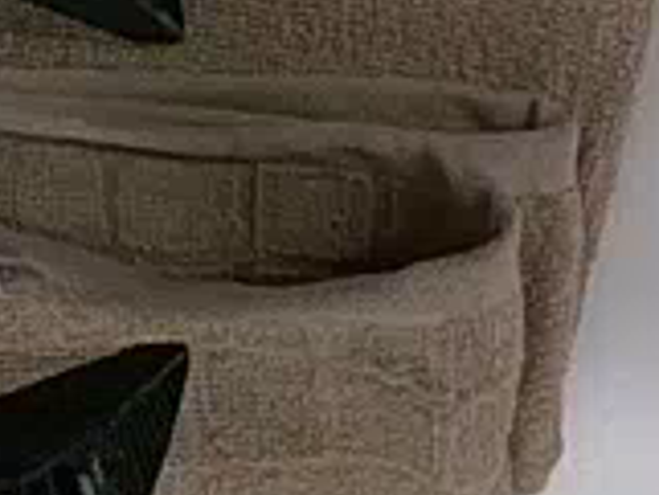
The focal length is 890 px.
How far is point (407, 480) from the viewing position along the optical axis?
0.244 meters

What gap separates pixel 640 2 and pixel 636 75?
0.020 metres

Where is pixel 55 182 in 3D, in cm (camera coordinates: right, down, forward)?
(-6.4, -1.6, 22.8)

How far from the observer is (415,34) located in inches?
8.99

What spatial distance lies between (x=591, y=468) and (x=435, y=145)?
12.5cm

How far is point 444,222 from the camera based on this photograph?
0.232m

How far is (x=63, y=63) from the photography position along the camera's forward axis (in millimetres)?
228

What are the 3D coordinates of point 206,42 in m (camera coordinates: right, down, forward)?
(-0.029, -0.051, 0.228)

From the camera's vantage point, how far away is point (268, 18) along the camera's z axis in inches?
8.92

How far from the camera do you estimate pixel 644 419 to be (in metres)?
0.274

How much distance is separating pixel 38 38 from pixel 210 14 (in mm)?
40

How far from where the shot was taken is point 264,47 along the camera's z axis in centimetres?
22.9

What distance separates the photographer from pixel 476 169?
226 mm

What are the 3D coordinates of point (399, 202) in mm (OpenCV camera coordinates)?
(19, -12, 231)

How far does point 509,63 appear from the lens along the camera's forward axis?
0.759ft

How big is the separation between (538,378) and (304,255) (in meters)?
0.079
